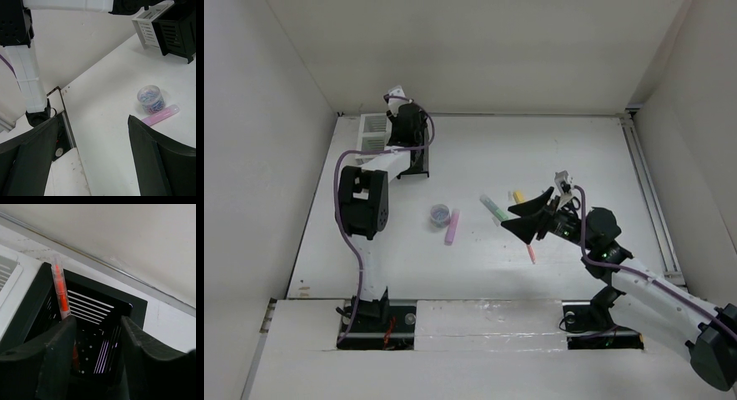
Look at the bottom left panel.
Q1. I need the distance from the fingertips to the white box at 8,302.
A: 7.2 cm B: 11.3 cm
A1. A

Q2. What's the lateral misalignment of the black box at 137,308 relative to the jaws?
A: 3.7 cm left B: 3.7 cm right
A2. B

Q3. If we only count the gripper's forward direction, how far is the black box at 137,308 from the fingertips?
A: 3.5 cm B: 1.8 cm
A3. B

